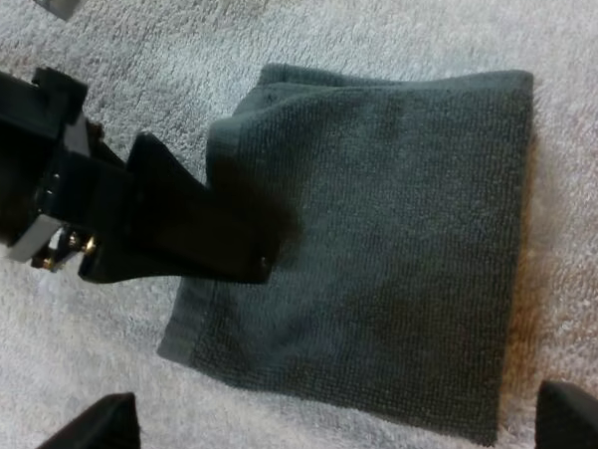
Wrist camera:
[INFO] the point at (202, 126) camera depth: 0.326 m
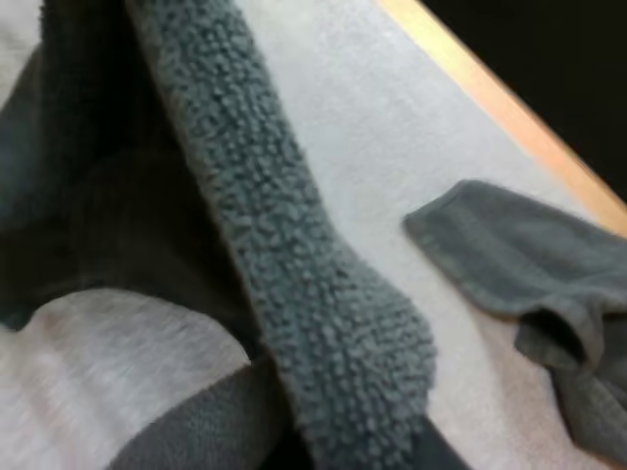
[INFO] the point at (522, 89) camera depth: 0.776 m
